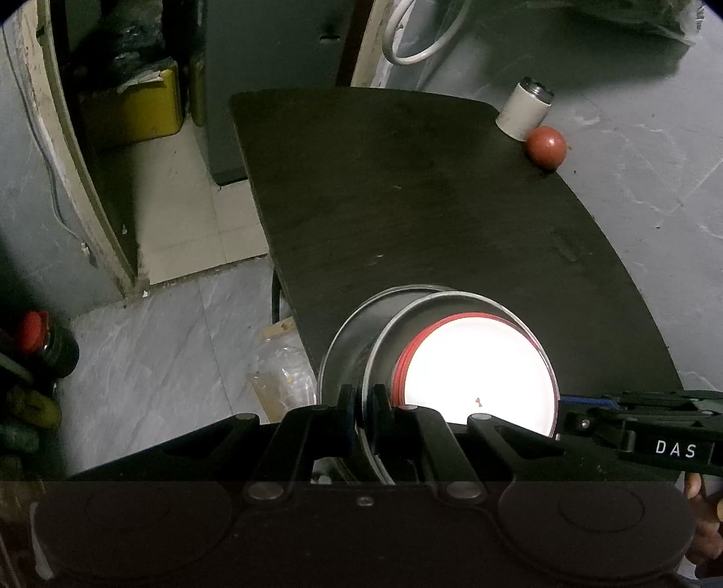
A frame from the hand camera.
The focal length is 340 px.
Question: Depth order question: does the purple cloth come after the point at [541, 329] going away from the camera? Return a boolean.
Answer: Not found

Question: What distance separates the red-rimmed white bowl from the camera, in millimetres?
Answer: 165

